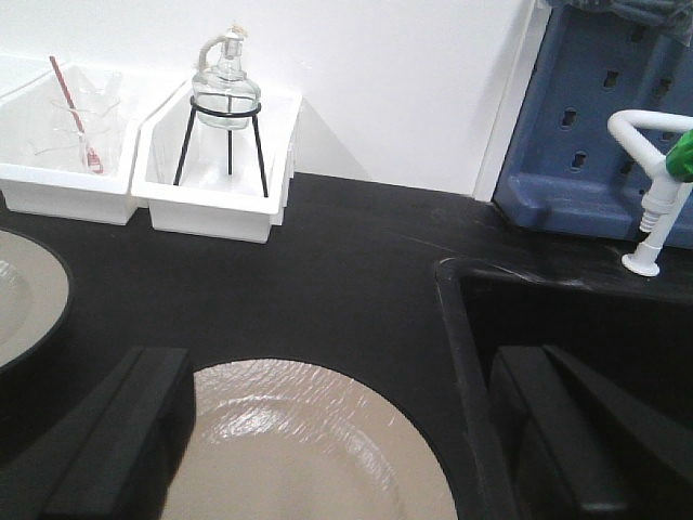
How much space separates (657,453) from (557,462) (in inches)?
0.56

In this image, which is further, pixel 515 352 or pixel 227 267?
pixel 227 267

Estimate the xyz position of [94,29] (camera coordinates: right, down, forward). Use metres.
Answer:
(-0.329, -0.283, 0.700)

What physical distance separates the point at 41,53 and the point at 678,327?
881mm

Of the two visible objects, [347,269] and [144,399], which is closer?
[144,399]

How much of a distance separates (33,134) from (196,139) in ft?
0.59

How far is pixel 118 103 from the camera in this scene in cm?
71.9

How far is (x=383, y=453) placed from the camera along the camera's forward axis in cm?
34.9

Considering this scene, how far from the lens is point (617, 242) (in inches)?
28.10

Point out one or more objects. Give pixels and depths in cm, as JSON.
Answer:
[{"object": "sink", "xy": [606, 313], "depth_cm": 63.4}]

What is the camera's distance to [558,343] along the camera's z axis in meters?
0.63

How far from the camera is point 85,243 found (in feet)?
1.87

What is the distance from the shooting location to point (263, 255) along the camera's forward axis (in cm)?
59.7

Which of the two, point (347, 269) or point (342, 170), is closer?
point (347, 269)

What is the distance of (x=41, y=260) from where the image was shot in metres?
0.43

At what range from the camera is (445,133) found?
29.82 inches

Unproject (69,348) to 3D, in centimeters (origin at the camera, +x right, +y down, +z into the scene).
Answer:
(-22.9, 8.5, 44.5)

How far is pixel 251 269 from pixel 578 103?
1.547ft
